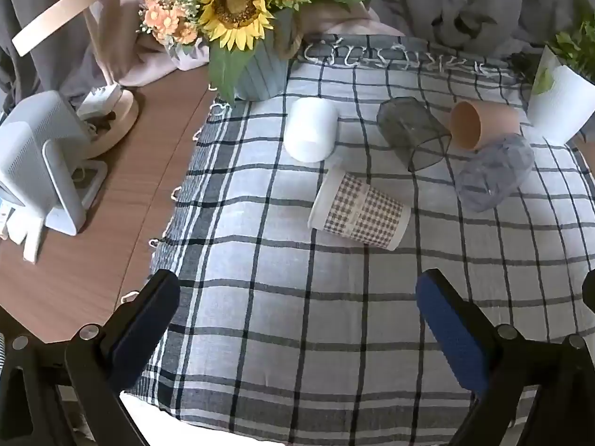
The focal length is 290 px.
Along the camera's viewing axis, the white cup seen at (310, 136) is 0.339 metres out.
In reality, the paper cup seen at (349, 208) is 0.055 metres wide.
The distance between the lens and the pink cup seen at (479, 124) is 0.332 metres.
